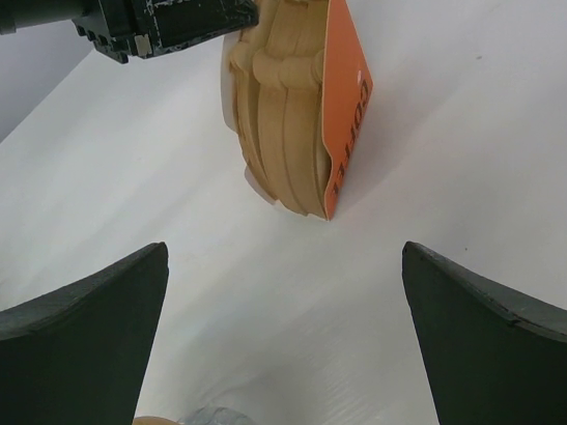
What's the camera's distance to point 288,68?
About 0.241 metres
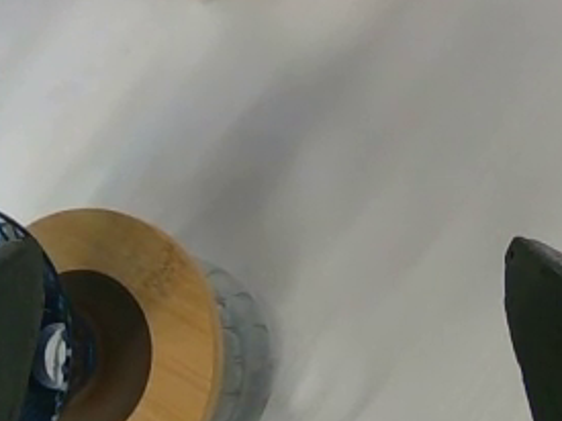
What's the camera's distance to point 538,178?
About 0.382 metres
